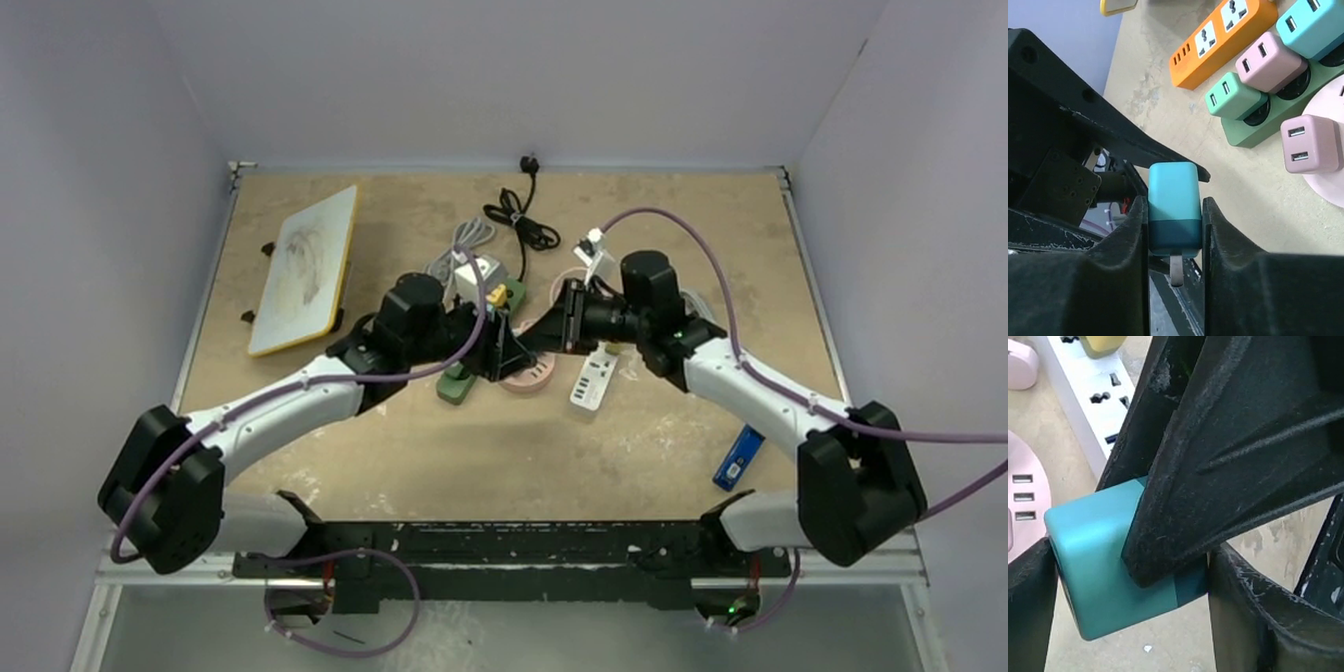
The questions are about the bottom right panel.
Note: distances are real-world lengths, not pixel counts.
the spot at (1150, 621)–the spot at (1151, 411) distance:
22 centimetres.
the spot at (1207, 623)–the spot at (1093, 658) distance:
10 centimetres.
3D dist the spot at (1327, 522) to the spot at (1029, 409):
31 centimetres.
the spot at (1093, 658) vs the spot at (1151, 411) farther:
The spot at (1093, 658).
proximity winner the spot at (1034, 519) vs the spot at (1207, 623):
The spot at (1034, 519).
distance from camera to the spot at (1150, 621):
32 centimetres.
the spot at (1327, 522) distance from lens:
44 centimetres.
camera-to-spot at (1029, 409) distance:
30 centimetres.
